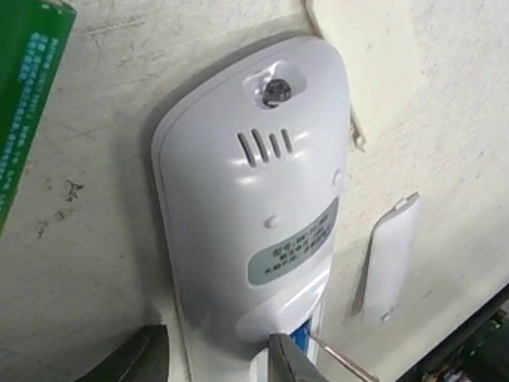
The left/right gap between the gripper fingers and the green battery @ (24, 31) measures 0.8 in left.
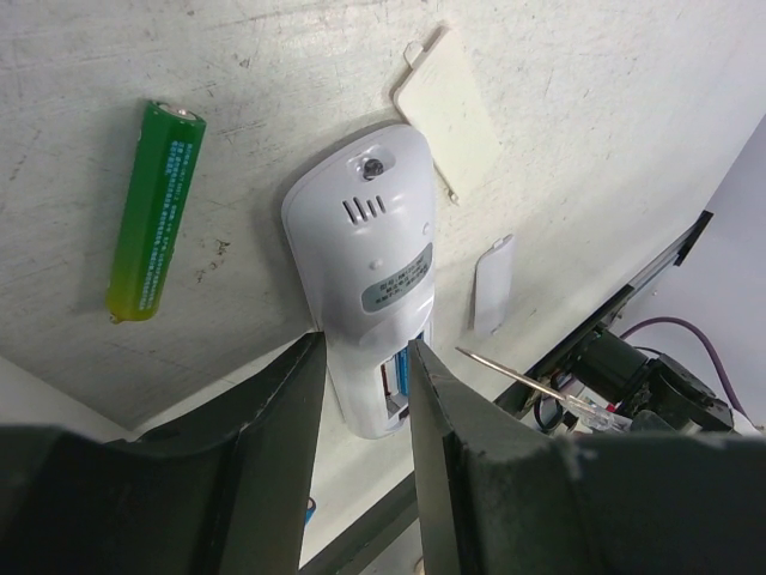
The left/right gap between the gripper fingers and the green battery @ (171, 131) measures 1.2 in left.
